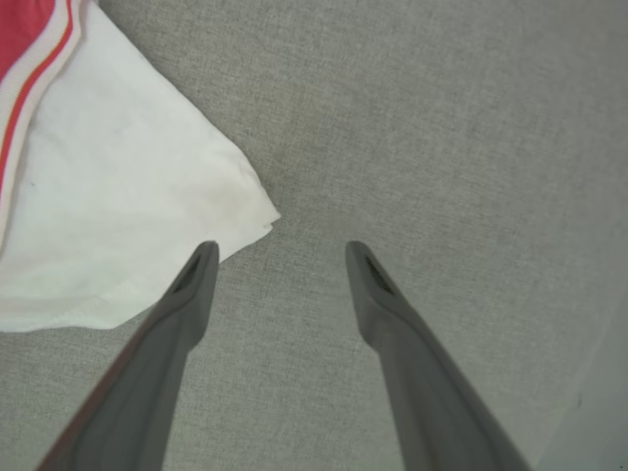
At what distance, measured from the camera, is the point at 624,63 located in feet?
0.669

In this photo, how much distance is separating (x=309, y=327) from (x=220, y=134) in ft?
0.366

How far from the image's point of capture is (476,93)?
178mm

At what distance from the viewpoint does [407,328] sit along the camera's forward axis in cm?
7.7

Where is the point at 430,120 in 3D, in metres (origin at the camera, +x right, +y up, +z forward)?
(0.061, 0.061, 0.173)

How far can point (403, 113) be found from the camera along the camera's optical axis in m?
0.169

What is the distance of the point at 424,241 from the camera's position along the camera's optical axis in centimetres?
18.4

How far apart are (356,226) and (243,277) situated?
65 millimetres

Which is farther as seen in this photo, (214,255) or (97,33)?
(97,33)

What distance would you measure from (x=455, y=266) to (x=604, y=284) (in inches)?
4.57

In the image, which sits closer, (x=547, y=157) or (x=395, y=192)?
(x=395, y=192)

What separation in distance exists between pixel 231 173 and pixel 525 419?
254 millimetres

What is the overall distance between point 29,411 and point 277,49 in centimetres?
23.3

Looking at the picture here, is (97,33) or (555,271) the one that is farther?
(555,271)

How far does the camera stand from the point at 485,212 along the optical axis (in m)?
0.190

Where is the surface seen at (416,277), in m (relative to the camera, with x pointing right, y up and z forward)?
(0.057, -0.023, 0.187)

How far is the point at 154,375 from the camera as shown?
0.062m

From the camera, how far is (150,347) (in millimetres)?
66

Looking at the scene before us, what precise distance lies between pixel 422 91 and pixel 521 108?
0.062m

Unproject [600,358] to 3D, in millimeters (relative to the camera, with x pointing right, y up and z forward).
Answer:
(199, -86, 234)

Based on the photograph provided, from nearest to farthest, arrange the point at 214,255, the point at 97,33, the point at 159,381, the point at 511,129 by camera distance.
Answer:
1. the point at 159,381
2. the point at 214,255
3. the point at 97,33
4. the point at 511,129

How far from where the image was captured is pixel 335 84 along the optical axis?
0.158 metres

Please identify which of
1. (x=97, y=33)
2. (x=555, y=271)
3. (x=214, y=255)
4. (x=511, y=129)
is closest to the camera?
(x=214, y=255)
